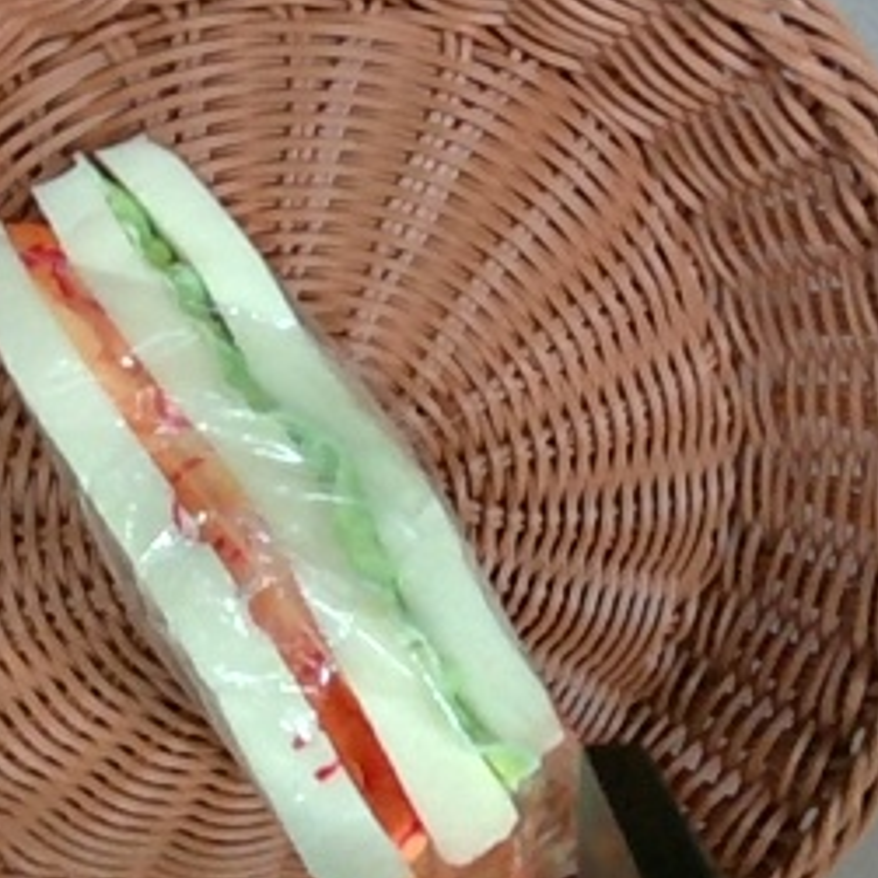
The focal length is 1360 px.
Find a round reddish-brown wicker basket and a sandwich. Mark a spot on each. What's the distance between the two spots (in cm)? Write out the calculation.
Round reddish-brown wicker basket: pixel (596, 194), depth ≈ 30.0 cm
Sandwich: pixel (278, 533), depth ≈ 21.8 cm
Difference in the image plane ≈ 8.9 cm
Depth difference = 30.0 − 21.8 = 8.2 cm
Straight-line distance = √(difference in the image plane² + depth difference²) = √(8.9² + 8.2²) = 12.1 cm
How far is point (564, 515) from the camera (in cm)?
31.6
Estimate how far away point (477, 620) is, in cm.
21.1
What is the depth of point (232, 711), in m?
0.206
